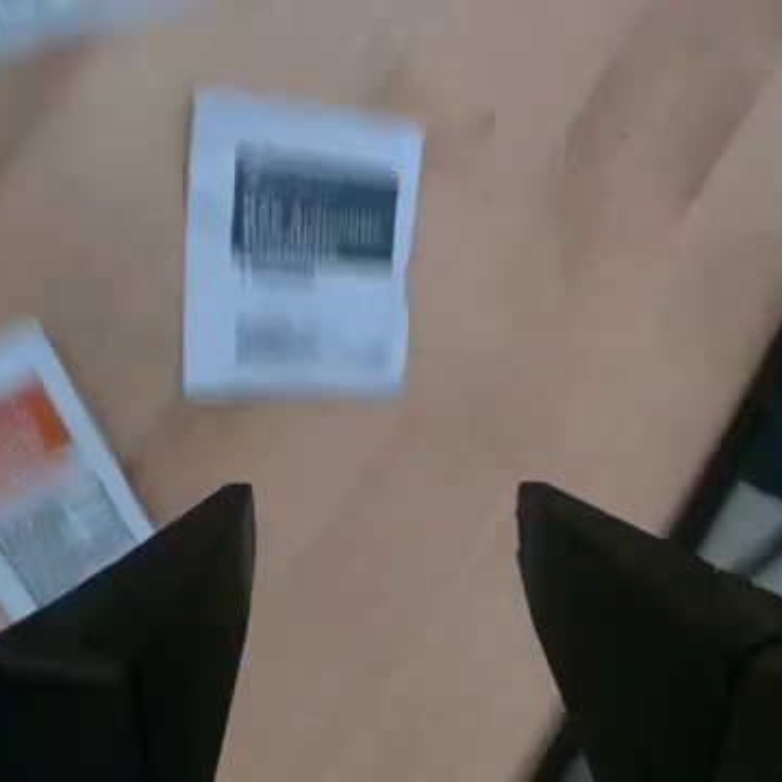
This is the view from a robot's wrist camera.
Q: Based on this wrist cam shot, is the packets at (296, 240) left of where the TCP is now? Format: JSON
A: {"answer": true}
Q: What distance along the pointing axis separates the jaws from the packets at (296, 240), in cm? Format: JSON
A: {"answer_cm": 4.9}
